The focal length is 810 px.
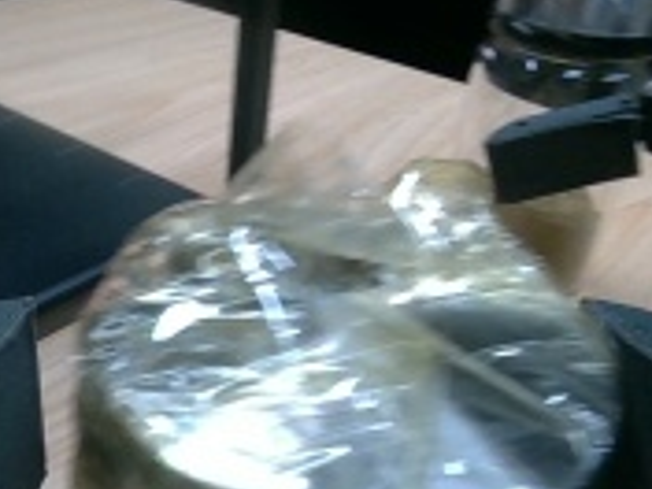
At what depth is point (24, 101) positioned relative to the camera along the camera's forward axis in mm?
436

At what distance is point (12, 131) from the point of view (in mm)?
398

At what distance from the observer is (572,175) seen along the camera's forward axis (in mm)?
226

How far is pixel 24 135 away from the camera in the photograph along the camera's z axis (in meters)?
0.394

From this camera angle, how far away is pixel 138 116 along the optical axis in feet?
1.445

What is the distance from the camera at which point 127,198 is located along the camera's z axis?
352 millimetres

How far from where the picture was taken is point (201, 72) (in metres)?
0.519

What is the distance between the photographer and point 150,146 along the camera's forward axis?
1.335ft

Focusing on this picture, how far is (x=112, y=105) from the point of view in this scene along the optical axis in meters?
0.450
